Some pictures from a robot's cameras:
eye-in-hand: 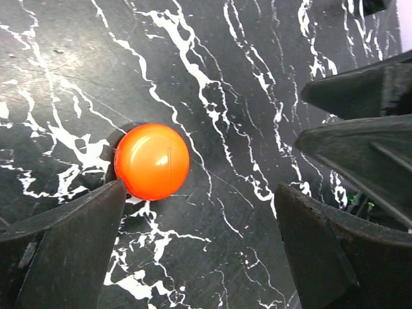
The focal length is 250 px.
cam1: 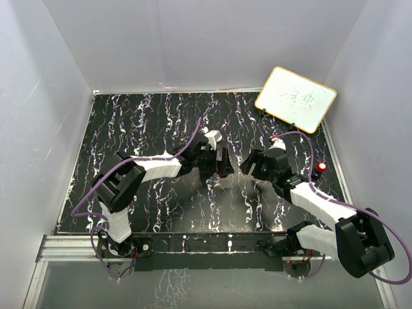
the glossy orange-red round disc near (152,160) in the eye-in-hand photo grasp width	4.9 centimetres
